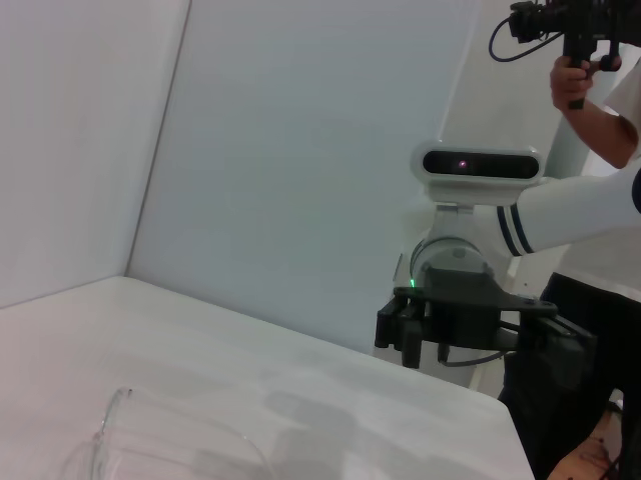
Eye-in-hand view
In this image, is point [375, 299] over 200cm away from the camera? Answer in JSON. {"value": false}
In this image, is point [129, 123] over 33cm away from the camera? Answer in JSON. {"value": true}
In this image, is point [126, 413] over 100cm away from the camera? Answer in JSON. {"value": false}
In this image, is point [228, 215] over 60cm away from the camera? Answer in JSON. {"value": true}
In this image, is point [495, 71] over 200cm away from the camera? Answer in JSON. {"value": false}
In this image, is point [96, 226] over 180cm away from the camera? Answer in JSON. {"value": false}
